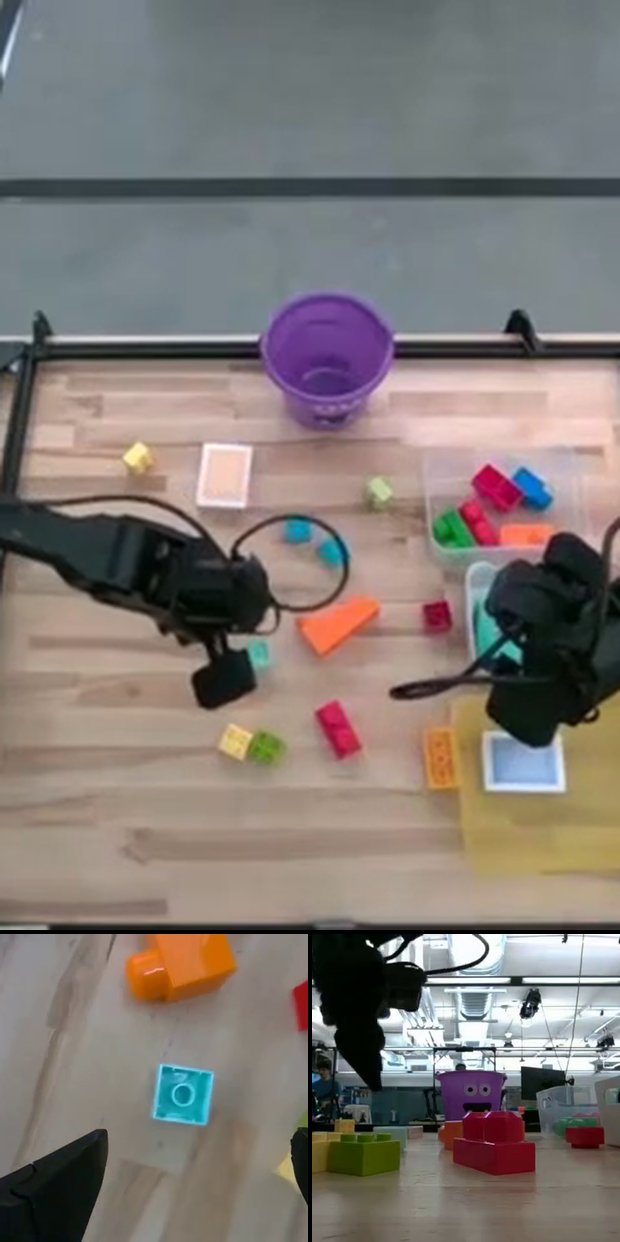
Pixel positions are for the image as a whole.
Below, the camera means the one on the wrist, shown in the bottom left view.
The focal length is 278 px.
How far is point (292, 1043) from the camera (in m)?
0.194
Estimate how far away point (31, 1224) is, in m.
0.060
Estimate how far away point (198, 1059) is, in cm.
18.3
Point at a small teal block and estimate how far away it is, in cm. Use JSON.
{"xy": [184, 1095], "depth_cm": 16.2}
